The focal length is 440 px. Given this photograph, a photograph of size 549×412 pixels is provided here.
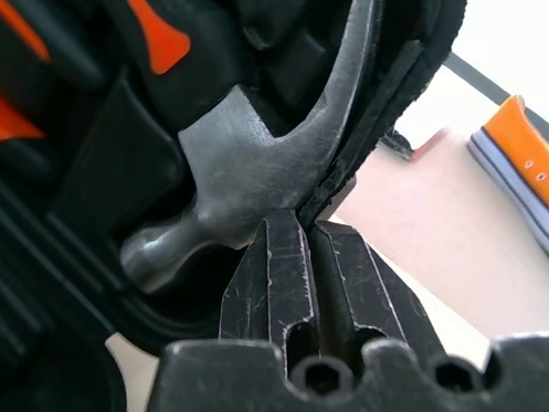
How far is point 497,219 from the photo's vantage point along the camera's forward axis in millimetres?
342

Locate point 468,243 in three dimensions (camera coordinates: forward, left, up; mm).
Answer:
(301, -134, -26)

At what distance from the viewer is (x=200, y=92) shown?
12.3 cm

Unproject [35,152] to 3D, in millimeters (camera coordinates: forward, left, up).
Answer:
(150, 82, 18)

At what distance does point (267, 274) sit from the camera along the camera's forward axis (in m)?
0.07

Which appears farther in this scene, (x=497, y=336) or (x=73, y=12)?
(x=497, y=336)

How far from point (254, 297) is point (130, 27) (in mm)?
92

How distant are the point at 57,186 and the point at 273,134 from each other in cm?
8.9

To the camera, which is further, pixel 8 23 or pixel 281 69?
pixel 8 23

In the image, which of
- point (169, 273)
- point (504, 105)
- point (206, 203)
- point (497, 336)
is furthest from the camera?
point (504, 105)

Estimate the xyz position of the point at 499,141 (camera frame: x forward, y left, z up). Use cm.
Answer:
(39.7, -20.5, 5.8)

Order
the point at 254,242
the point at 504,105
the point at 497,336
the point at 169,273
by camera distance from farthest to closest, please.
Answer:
the point at 504,105 → the point at 497,336 → the point at 169,273 → the point at 254,242

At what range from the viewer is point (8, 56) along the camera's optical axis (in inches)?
5.69

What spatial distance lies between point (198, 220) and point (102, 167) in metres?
0.05

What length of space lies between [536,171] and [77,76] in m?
0.36

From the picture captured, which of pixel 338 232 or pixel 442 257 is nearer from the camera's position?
pixel 338 232

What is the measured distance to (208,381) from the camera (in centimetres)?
5.0

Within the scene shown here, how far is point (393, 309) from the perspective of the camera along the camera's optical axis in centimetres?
6.8

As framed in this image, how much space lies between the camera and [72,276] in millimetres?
147

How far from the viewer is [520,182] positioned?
0.37 metres

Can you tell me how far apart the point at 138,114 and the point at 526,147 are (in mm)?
356

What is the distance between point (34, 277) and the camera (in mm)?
144
